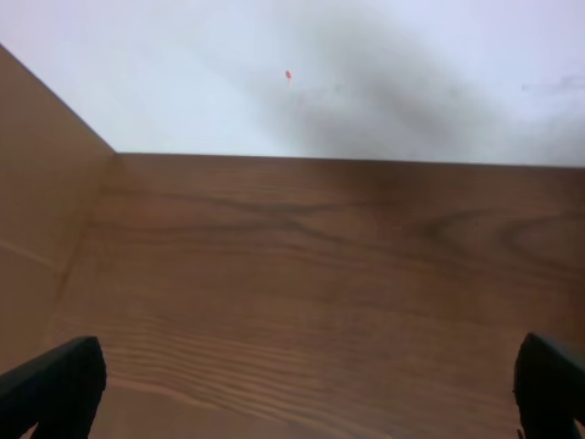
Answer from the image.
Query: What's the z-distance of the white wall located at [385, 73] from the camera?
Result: 42.5 cm.
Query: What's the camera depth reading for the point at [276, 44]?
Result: 41.6 cm.
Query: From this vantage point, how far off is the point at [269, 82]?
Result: 47.0 cm.
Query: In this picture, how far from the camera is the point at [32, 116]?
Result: 53.1 cm.
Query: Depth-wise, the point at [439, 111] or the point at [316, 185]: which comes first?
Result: The point at [439, 111].
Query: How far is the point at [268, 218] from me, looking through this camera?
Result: 57.6 cm.
